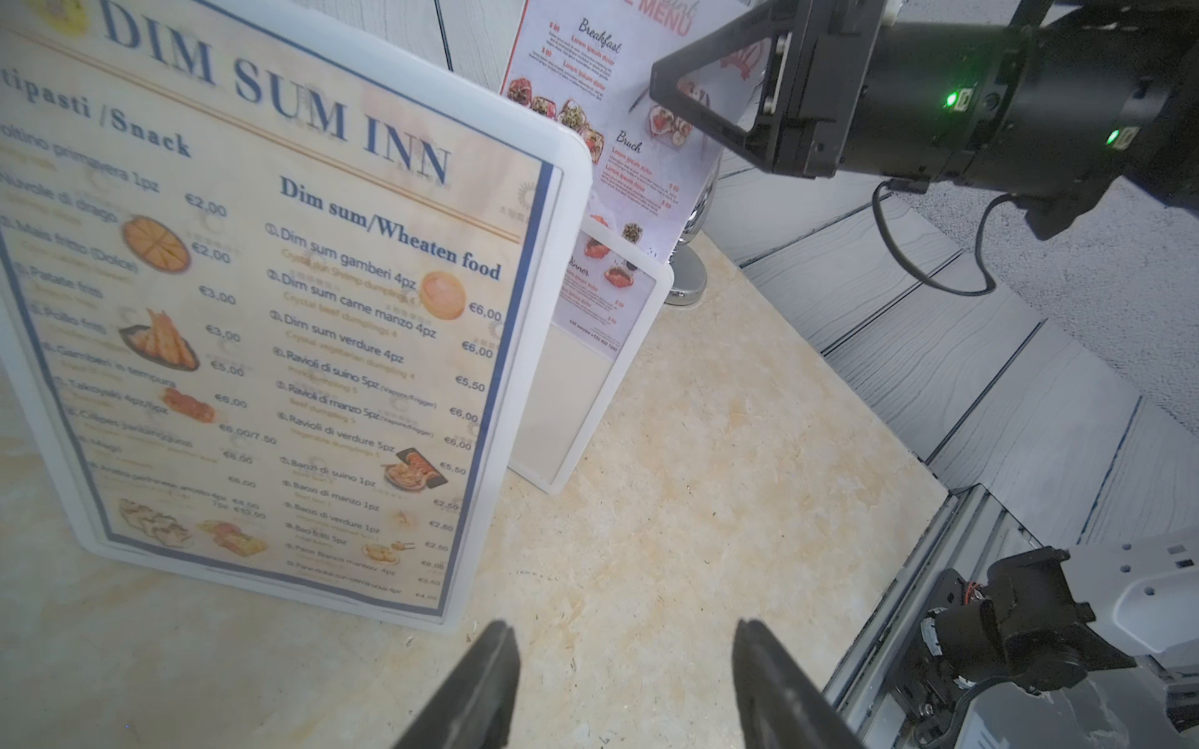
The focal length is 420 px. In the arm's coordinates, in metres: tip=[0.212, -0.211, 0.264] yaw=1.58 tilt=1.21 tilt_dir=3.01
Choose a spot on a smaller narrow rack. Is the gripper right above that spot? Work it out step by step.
Smaller narrow rack: at (571, 402)
Spot straight below the gripper: (478, 730)
Gap right in the picture ≈ 0.023 m
Gap up in the picture ≈ 0.191 m
Picture right, in the arm's axes = (cos(yaw), sin(yaw)) = (cos(1.58), sin(1.58)) = (-0.009, 1.000)
Picture up, in the arm's axes = (-sin(yaw), cos(yaw)) = (-1.000, -0.009)
Move = gap right * picture right + gap up * picture up = 0.023 * (-0.009, 1.000) + 0.191 * (-1.000, -0.009) = (-0.191, 0.021) m
Target = tip + move = (0.212, -0.211) + (-0.191, 0.021) = (0.021, -0.190) m
Distance to move = sqrt((-0.191)^2 + 0.021^2) = 0.192 m
Lined up (within 0.02 m)? 0.192 >= 0.02, so no
